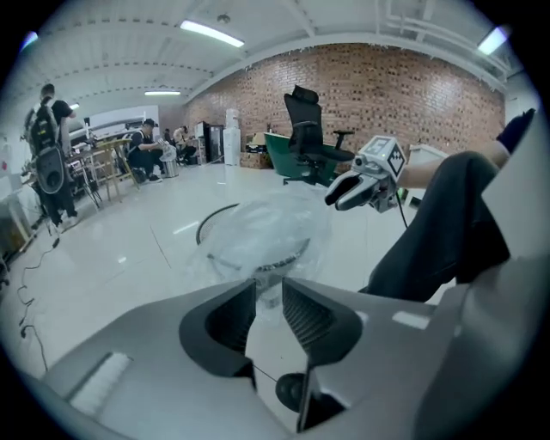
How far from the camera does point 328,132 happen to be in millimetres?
1794

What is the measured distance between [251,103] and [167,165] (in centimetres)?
216.9

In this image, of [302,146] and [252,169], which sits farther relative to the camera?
[252,169]

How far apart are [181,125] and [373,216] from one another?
21.295 feet

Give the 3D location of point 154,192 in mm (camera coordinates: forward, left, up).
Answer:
(1258, 1415, 321)

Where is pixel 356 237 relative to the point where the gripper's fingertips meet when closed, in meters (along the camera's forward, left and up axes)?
(0.554, -0.486, -0.058)

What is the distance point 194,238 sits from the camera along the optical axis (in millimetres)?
614

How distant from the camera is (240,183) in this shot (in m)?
1.509

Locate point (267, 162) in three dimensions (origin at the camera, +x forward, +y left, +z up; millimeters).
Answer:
(2469, 53, 1108)

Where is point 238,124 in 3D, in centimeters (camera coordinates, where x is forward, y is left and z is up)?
(255.6, 72.9, 216.5)

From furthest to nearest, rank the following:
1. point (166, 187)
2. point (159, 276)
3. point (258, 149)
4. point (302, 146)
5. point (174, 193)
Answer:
point (258, 149) > point (166, 187) > point (174, 193) > point (302, 146) > point (159, 276)

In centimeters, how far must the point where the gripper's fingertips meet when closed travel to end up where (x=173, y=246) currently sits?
66.2

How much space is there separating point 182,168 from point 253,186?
262.1cm

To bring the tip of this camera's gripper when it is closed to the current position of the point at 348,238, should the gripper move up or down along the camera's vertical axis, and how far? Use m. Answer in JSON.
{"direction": "down", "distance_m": 0.059}

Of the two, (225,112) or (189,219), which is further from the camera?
(225,112)

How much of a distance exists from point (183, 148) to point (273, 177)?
307.1cm

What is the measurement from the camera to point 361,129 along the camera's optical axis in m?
1.489

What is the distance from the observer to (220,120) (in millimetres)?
2979

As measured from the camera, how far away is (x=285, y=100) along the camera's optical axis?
1014 mm

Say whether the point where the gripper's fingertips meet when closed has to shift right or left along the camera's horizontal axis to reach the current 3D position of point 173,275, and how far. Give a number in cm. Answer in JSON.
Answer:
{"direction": "left", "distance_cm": 38.7}

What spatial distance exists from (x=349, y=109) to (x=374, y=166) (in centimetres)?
221.2

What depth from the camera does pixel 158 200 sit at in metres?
1.037

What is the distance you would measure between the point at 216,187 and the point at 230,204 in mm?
505

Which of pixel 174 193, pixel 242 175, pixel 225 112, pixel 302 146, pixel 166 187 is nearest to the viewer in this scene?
pixel 302 146

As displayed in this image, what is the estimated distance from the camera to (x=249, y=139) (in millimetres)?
2333

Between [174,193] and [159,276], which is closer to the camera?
[159,276]

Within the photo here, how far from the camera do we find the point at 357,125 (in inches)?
58.95
